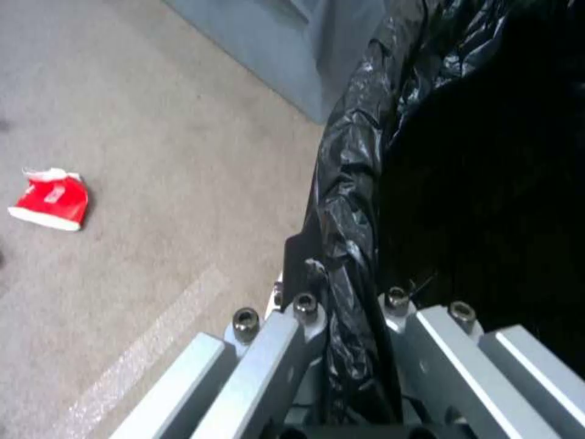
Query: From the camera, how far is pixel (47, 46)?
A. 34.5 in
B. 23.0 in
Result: A.
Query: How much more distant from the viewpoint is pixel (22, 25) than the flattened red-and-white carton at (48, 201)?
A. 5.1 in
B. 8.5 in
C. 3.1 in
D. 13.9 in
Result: D.
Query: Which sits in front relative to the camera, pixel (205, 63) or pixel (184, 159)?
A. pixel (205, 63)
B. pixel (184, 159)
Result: B.
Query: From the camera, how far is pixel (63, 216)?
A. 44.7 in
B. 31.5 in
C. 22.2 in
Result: C.
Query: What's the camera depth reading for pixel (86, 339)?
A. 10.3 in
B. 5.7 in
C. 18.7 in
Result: C.
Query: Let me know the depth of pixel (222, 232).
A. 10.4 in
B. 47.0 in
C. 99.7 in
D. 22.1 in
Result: D.
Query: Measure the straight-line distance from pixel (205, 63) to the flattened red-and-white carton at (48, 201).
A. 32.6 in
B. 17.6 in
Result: B.
